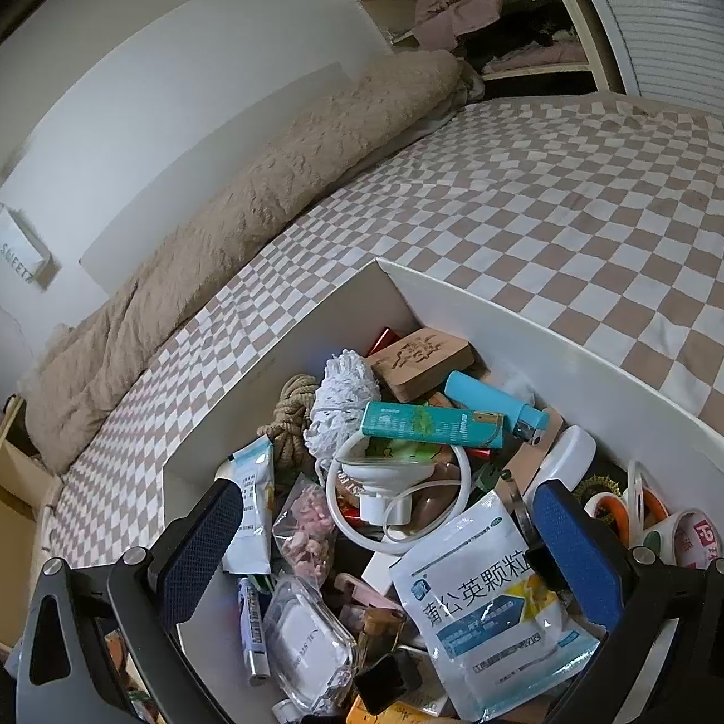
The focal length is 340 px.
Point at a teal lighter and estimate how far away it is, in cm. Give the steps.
Location: (443, 426)
Edges: (363, 417), (502, 432)
Apparent span = √((502 − 363)² + (432 − 417)²) = 140 px
True span ≈ 7.9 cm
Distance from the camera = focal length × true span / apparent span = 340 × 7.9 / 140 = 19.2 cm
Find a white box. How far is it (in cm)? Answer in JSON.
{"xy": [353, 325], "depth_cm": 28.1}
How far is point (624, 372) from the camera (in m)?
0.11
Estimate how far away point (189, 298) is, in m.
0.77
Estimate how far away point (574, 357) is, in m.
0.13
